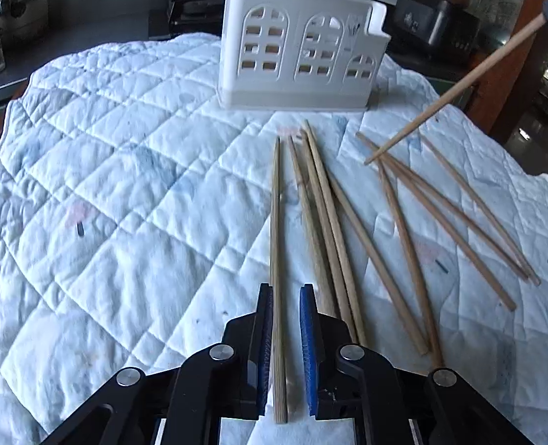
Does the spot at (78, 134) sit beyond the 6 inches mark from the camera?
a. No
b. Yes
b.
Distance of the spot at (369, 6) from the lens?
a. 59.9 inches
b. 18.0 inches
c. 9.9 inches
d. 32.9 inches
c.
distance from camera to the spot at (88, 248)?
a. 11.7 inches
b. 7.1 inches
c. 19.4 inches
b.
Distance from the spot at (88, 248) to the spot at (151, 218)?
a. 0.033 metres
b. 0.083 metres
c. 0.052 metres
c.
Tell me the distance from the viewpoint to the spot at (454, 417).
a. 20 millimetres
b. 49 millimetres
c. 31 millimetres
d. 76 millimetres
b.
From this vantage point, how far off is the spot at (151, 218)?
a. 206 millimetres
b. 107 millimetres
a.
